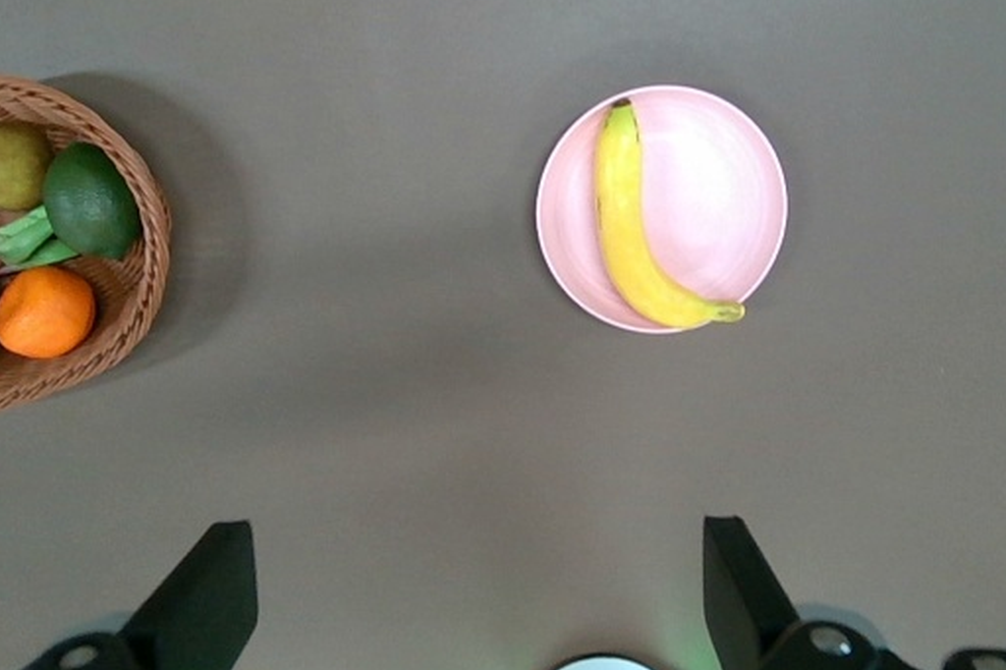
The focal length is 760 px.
Query: With x set to the green fruit at [95, 217]'s center column, would img[:, x:] contain the banana's center?
Result: yes
Query: Looking at a see-through print of this image from behind, is the banana to the right or left of the green fruit at [95, 217]?
Result: left
Query: Was the camera aimed too far right to have the pink plate at [714, 183] centred?
Result: no
